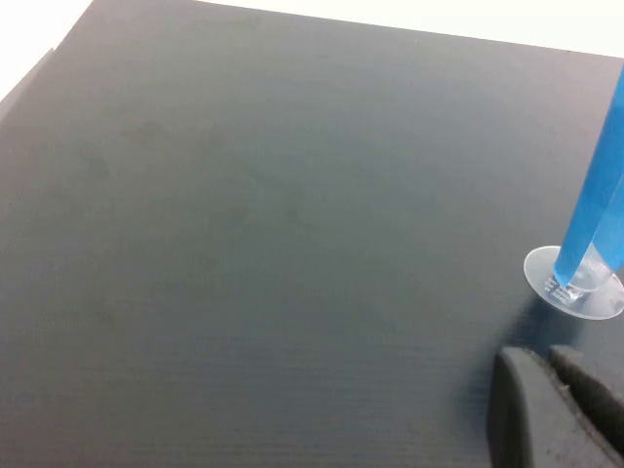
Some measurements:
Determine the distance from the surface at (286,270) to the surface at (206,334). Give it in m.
Somewhere around 0.055m.

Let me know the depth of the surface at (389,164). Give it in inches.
14.8in, roughly.

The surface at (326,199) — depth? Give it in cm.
Looks like 33.5cm.

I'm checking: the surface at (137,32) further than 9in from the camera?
yes

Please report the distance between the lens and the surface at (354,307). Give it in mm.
Around 271mm.

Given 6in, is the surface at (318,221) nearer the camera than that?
no

